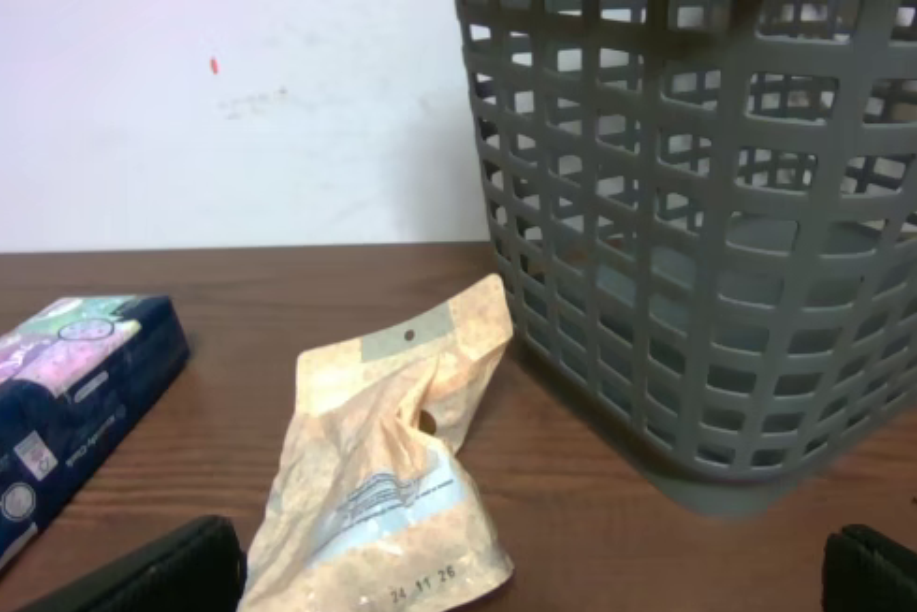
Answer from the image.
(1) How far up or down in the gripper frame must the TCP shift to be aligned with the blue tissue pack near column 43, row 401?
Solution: down by 9.2 cm
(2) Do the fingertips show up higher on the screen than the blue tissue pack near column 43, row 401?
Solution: no
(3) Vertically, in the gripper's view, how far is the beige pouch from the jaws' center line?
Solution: down by 11.2 cm
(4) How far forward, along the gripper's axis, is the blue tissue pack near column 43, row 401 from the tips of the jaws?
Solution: 19.0 cm
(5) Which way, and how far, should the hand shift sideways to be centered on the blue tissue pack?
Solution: left by 24.9 cm
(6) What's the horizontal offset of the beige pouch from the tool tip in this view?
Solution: left by 6.2 cm
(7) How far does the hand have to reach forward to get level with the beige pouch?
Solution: 11.0 cm
